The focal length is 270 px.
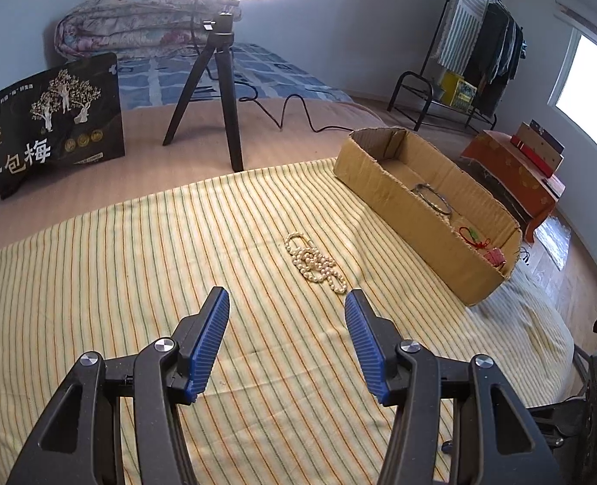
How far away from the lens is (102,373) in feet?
0.192

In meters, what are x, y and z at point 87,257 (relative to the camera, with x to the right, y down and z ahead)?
(-0.187, 0.016, 0.183)

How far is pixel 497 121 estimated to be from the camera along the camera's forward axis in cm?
214.7

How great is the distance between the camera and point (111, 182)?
25.3 centimetres

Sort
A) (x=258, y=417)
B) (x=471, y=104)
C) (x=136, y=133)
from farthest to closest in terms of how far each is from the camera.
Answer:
(x=471, y=104) → (x=136, y=133) → (x=258, y=417)

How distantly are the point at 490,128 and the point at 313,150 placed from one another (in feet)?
10.341

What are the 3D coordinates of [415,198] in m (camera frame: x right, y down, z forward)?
(0.120, -0.044, 0.251)

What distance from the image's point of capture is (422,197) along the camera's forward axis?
35.8 cm

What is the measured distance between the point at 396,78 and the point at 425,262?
7.212ft

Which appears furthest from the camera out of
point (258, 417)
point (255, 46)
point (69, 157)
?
point (255, 46)

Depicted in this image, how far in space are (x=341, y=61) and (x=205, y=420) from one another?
2034mm

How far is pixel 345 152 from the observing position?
315 millimetres

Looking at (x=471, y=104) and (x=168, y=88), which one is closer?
(x=168, y=88)

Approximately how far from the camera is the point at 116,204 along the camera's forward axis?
0.738 ft

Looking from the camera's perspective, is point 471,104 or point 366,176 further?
point 471,104

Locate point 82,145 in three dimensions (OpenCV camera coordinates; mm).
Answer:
(-262, -114, 228)

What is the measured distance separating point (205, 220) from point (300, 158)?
0.184 metres

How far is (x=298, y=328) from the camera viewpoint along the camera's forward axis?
0.654 ft

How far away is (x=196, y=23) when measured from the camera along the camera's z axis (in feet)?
2.240

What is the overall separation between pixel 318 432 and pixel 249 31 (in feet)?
5.645

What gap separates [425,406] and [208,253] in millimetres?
207

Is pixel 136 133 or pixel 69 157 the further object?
pixel 136 133

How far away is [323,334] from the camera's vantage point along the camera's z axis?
200 millimetres
